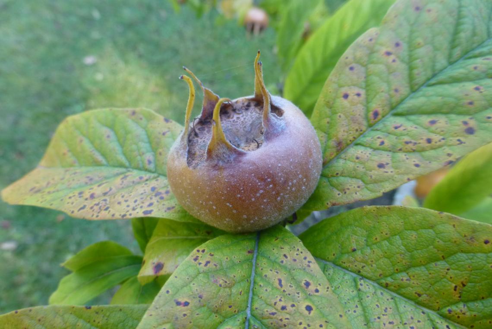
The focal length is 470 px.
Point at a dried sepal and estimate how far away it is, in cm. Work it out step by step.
Pixel: (188, 104)
Edge pixels: (186, 139), (189, 77)
Apparent size = sqrt((189 - 186)**2 + (139 - 77)**2) = 62 px
Physical size ~ 1.6 cm
Depth = focal length * physical size / apparent size = 470 * 1.6 / 62 = 12.1 cm
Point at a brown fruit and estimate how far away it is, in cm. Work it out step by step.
Pixel: (244, 159)
Edge pixels: (170, 185), (316, 136)
Apparent size = sqrt((316 - 170)**2 + (185 - 136)**2) = 154 px
Physical size ~ 4.1 cm
Depth = focal length * physical size / apparent size = 470 * 4.1 / 154 = 12.5 cm
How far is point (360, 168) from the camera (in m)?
0.138
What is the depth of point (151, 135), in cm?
16.4
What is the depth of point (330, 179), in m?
0.142
